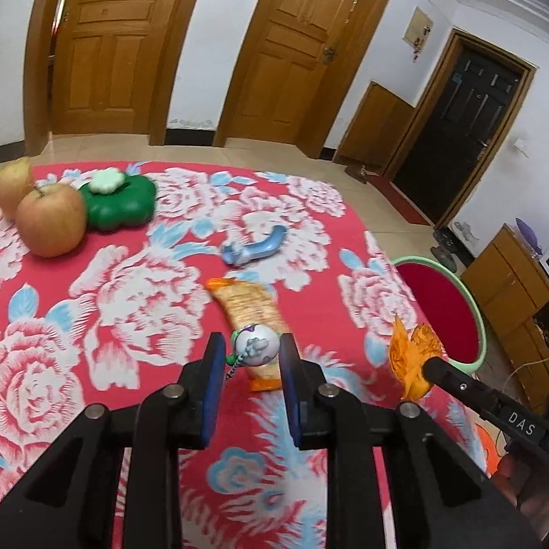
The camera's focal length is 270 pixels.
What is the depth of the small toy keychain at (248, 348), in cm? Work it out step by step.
True span ≈ 1.9 cm
Edge pixels: (240, 329), (255, 366)
Span in the image = √((255 - 240)² + (366 - 329)²) = 40 px
Depth = focal length × true span / span in the image = 270 × 1.9 / 40 = 12.8 cm
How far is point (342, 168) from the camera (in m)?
2.263
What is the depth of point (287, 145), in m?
2.215
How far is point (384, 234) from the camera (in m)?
1.623
